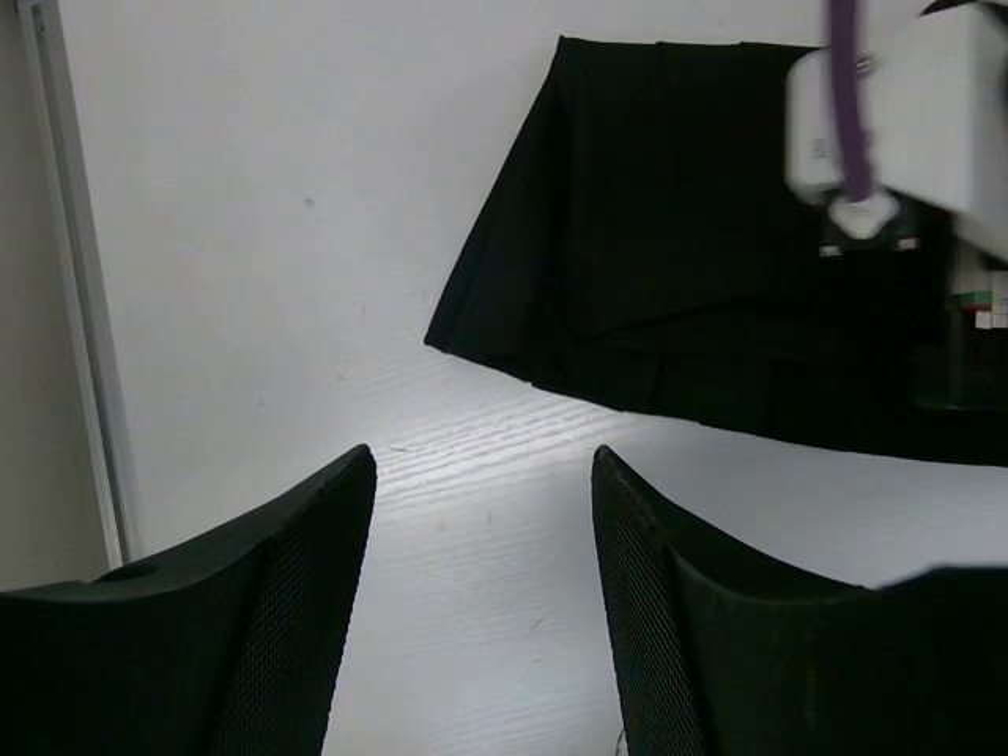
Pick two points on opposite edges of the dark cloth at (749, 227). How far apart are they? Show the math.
Actual span: about 22.1 cm
Edges: (712, 425), (784, 46)
Span in pixels = sqrt((784 - 712)^2 + (425 - 46)^2) = 386 px
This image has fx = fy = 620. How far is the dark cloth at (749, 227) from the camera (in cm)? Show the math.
Distance from the camera = focal length * actual span / span in pixels = 620 * 22.1 / 386 = 35.5 cm
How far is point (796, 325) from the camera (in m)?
0.326
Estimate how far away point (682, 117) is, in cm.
35.2
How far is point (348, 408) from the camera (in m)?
0.376
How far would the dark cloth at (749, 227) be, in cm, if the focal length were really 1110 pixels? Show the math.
Distance from the camera = focal length * actual span / span in pixels = 1110 * 22.1 / 386 = 63.6 cm
